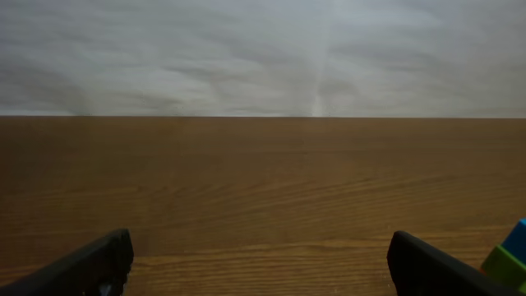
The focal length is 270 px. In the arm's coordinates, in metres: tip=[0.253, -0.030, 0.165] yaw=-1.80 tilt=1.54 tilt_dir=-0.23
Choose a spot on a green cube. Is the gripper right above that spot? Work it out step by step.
Green cube: at (501, 265)
Going straight down, the gripper lands: below the image
Error right in the image ~ 0.209 m
Error up in the image ~ 0.096 m
Image right, in the arm's axes = (cos(yaw), sin(yaw)) = (cos(-1.80), sin(-1.80)) = (-0.227, -0.974)
Image up, in the arm's axes = (-sin(yaw), cos(yaw)) = (0.974, -0.227)
Move = error right * image right + error up * image up = 0.209 * (-0.227, -0.974) + 0.096 * (0.974, -0.227) = (0.046, -0.225) m
Goal = tip + move = (0.253, -0.030) + (0.046, -0.225) = (0.299, -0.255) m
Length of the move = sqrt(0.046**2 + (-0.225)**2) = 0.230 m
Lined up (within 0.02 m)? 0.230 >= 0.02, so no
